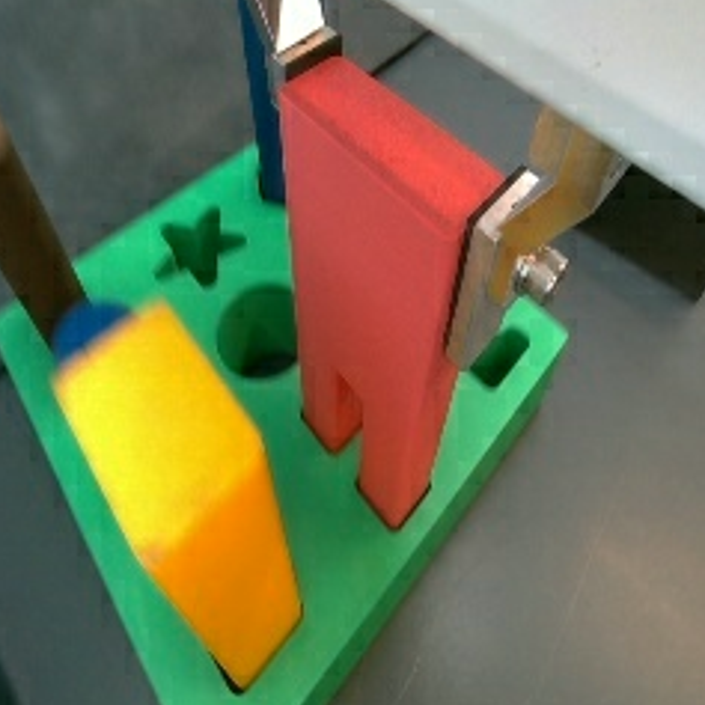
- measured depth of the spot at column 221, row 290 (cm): 27.0
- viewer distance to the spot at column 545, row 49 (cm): 6.7
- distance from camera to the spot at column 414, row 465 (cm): 17.5
